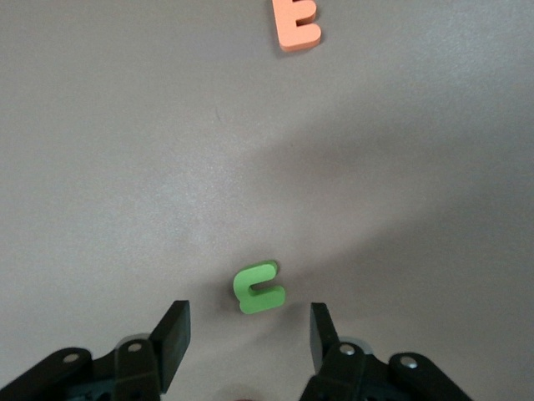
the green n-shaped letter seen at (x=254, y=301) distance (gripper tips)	1.3 cm
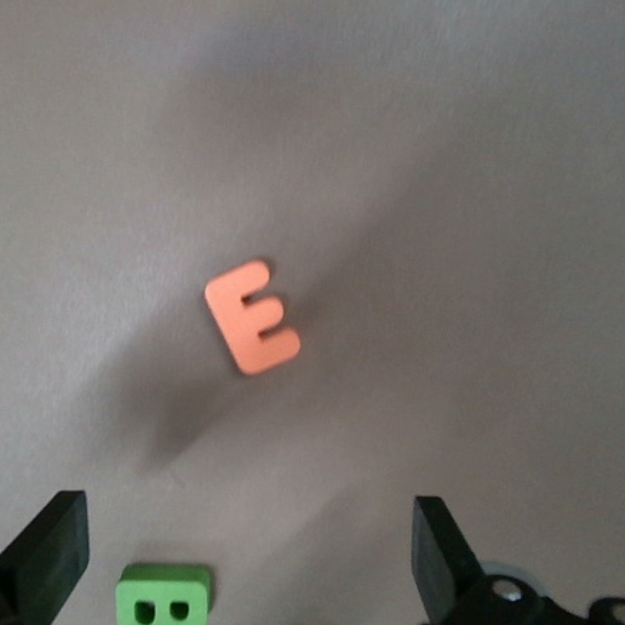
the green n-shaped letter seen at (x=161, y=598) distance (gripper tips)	5.2 cm
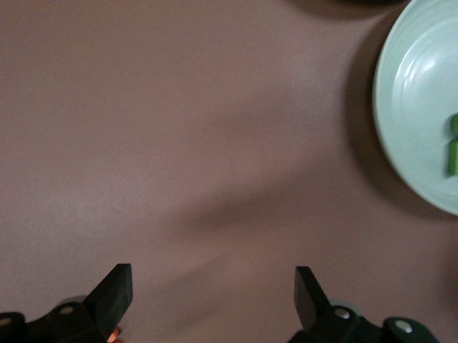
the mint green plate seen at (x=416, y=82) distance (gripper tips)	23.0 cm
